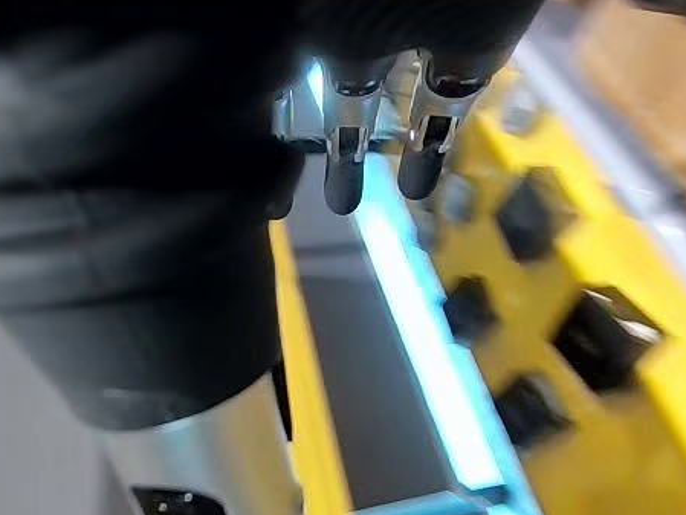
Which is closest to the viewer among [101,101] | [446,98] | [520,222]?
[101,101]

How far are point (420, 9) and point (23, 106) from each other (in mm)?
54

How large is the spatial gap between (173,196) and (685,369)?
1.890 feet

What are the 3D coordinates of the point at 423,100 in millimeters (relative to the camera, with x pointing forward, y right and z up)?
(143, 24, 47)

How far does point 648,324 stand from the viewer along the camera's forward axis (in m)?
0.524

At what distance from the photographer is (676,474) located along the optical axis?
49.5 centimetres

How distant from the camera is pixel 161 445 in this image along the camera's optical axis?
0.078 metres

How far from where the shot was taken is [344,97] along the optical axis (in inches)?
5.63

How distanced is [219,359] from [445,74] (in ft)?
0.302

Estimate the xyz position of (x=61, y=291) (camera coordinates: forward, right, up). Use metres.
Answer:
(0.059, -0.038, -0.004)

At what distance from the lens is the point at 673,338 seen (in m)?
0.499

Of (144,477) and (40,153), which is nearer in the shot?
(40,153)

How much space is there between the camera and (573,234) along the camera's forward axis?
2.012ft

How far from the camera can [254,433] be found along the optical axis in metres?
0.085

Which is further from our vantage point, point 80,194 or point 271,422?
point 271,422

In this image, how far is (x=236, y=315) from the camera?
7.2 centimetres

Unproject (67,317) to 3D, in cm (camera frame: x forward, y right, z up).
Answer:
(6.3, -3.9, -0.8)

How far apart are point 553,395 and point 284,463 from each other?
0.642m

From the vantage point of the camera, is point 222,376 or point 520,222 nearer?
point 222,376

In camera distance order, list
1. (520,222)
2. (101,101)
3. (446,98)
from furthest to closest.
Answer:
1. (520,222)
2. (446,98)
3. (101,101)

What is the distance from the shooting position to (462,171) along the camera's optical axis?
32.31 inches

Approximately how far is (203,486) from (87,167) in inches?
2.45

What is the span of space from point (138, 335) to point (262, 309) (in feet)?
0.066
